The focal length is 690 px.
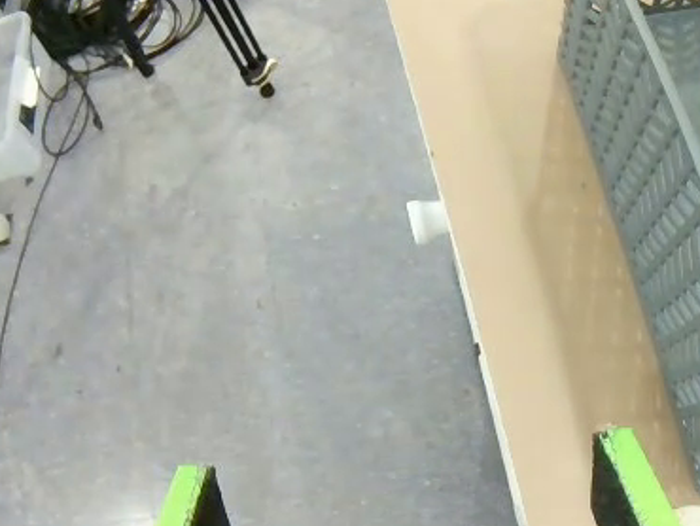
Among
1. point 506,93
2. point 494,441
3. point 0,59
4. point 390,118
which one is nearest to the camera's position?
point 506,93

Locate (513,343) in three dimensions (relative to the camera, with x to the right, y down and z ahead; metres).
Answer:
(0.080, 0.040, 0.329)

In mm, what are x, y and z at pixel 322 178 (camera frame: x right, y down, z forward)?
(-55, -164, 1334)

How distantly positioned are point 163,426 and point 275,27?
0.88 m

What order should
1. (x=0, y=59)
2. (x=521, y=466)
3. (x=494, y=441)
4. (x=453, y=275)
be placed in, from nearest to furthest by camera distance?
(x=521, y=466), (x=494, y=441), (x=453, y=275), (x=0, y=59)

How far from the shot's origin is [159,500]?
118.7 cm

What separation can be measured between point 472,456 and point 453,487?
2.45 inches

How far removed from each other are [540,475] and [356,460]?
2.933ft

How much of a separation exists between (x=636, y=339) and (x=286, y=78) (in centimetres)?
121.1

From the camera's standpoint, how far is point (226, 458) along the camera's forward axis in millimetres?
1198

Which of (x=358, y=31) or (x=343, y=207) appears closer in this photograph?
(x=343, y=207)

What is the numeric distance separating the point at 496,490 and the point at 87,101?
1.21 meters

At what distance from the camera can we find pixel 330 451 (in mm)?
1178

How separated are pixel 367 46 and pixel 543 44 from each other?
43.00 inches

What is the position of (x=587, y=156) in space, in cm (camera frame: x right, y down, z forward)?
(12.8, -5.8, 35.3)

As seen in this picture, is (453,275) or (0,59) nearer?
(453,275)

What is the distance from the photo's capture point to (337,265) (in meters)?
1.27

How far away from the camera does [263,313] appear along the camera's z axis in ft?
4.17

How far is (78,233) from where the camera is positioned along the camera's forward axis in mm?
1382

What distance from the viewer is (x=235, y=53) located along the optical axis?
1274mm

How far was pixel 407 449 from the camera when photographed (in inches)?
45.64

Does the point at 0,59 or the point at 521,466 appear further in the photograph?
the point at 0,59

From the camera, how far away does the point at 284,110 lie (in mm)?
1394
